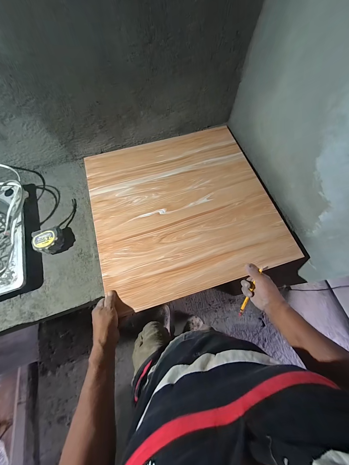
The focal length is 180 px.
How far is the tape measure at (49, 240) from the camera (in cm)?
58.1
